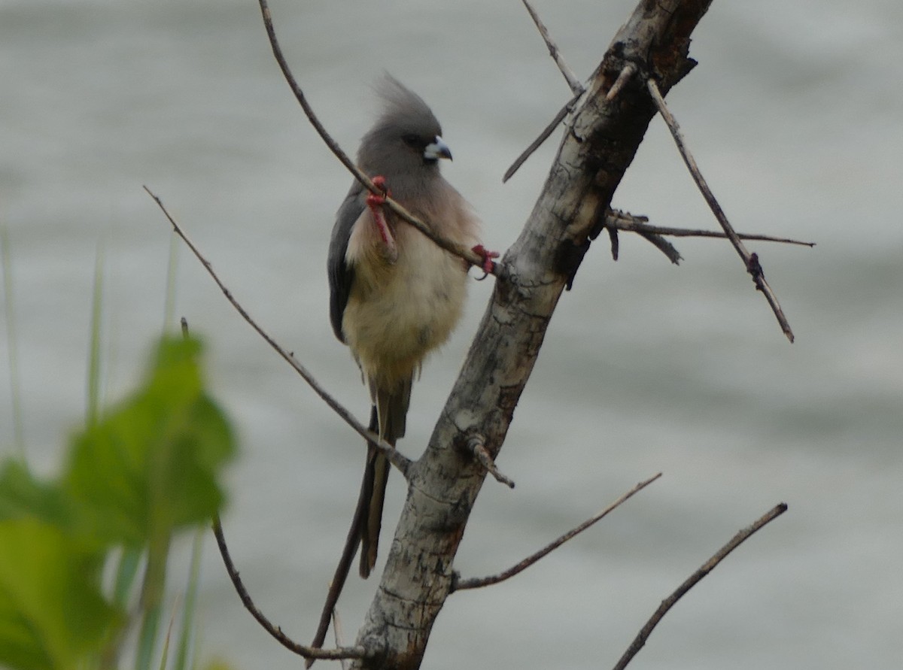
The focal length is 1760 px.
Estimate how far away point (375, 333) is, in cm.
182.0
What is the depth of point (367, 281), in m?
1.806
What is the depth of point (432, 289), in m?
1.782
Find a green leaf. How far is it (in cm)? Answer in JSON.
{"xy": [154, 455], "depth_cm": 68.6}
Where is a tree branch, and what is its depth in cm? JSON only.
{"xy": [290, 356], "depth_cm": 122.3}
